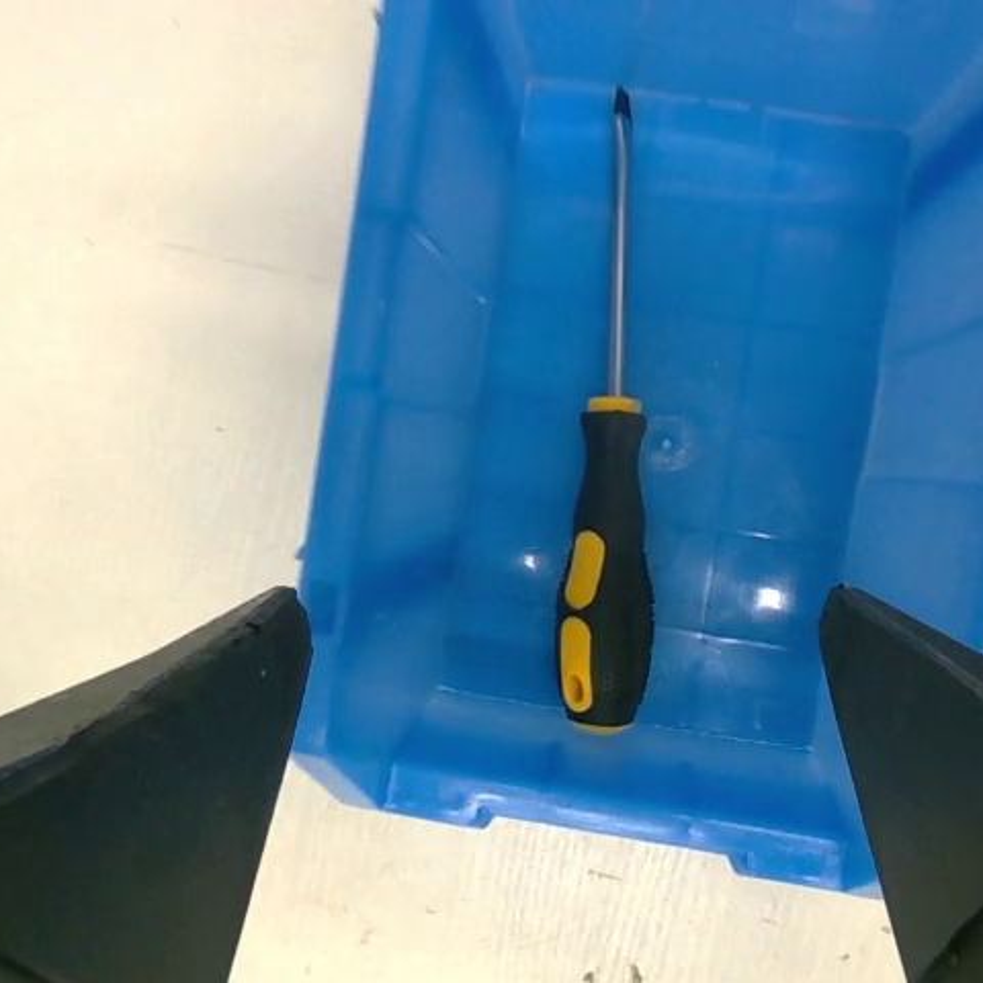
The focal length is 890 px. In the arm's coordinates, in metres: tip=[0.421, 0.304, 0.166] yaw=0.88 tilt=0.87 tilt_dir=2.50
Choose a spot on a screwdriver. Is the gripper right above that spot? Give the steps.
Screwdriver: at (607, 582)
Spot straight below the gripper: (595, 553)
Error right in the picture ~ 0.003 m
Error up in the picture ~ -0.009 m
Picture right, in the arm's axes = (cos(yaw), sin(yaw)) = (cos(0.88), sin(0.88)) = (0.637, 0.771)
Picture up, in the arm's axes = (-sin(yaw), cos(yaw)) = (-0.771, 0.637)
Move = error right * picture right + error up * picture up = 0.003 * (0.637, 0.771) + (-0.009) * (-0.771, 0.637) = (0.009, -0.003) m
Goal = tip + move = (0.421, 0.304) + (0.009, -0.003) = (0.430, 0.301) m
Length of the move = sqrt(0.009**2 + (-0.003)**2) = 0.009 m
Lined up (within 0.02 m)? 0.009 < 0.02, so yes
